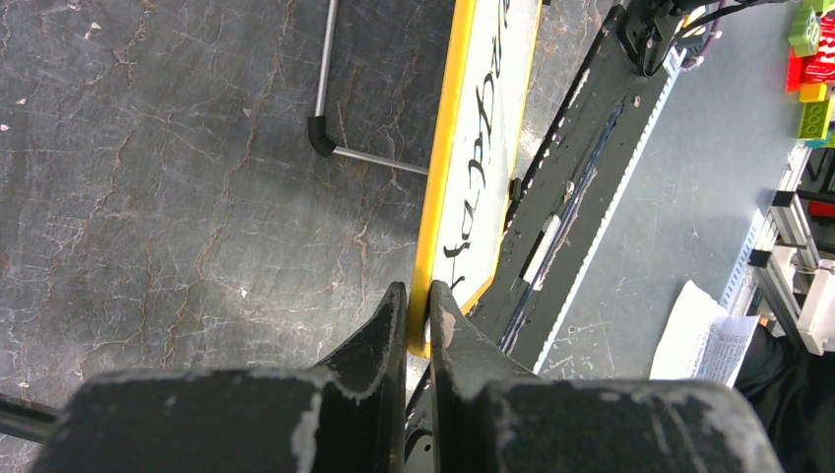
How far must the arm move sideways so the gripper is aligned with the yellow strip at pixel (424, 236)?
Right: 0.2 cm.

